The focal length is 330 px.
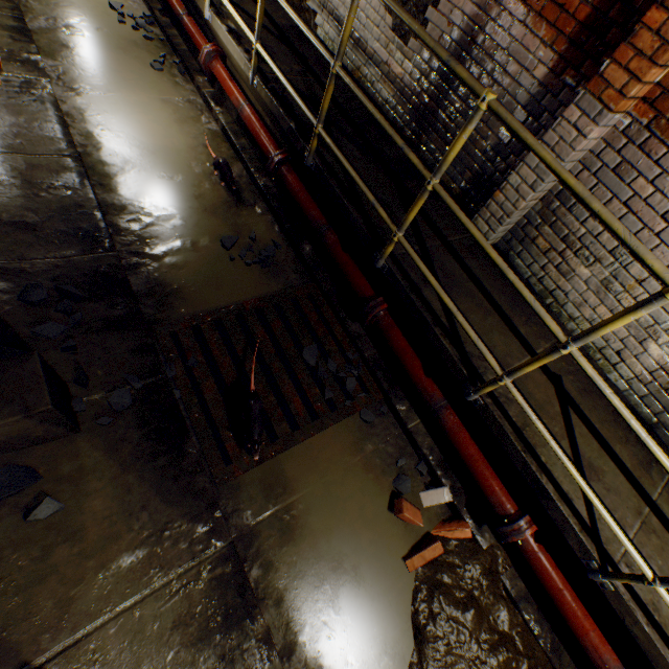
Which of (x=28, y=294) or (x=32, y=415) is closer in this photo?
(x=32, y=415)

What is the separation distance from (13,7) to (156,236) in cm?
376

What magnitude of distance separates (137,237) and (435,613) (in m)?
4.01

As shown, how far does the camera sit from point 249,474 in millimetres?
2529

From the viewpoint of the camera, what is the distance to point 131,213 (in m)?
3.31

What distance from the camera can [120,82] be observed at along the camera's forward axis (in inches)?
166

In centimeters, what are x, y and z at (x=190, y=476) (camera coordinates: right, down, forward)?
(-98, 97, 229)

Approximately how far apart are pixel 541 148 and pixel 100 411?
118 inches

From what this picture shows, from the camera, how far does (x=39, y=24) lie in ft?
13.9

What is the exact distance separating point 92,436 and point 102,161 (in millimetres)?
2946

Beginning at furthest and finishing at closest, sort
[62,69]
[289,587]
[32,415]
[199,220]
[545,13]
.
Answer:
1. [62,69]
2. [199,220]
3. [545,13]
4. [289,587]
5. [32,415]

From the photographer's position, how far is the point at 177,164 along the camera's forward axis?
3838 mm

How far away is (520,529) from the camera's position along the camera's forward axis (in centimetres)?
240

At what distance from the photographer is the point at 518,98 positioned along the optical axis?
2807 millimetres

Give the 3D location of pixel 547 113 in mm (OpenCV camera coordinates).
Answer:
(1703, -1770, 2678)

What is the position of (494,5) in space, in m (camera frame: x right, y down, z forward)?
(1.31, -2.69, 2.74)

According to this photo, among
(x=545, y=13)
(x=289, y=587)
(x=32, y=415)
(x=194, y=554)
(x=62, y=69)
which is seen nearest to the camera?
(x=32, y=415)

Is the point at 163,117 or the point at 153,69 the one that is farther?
the point at 153,69

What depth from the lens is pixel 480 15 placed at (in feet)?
9.34

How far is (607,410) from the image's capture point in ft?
8.88

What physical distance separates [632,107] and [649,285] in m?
1.25

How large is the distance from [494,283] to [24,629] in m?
3.78

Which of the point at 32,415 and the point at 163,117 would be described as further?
the point at 163,117
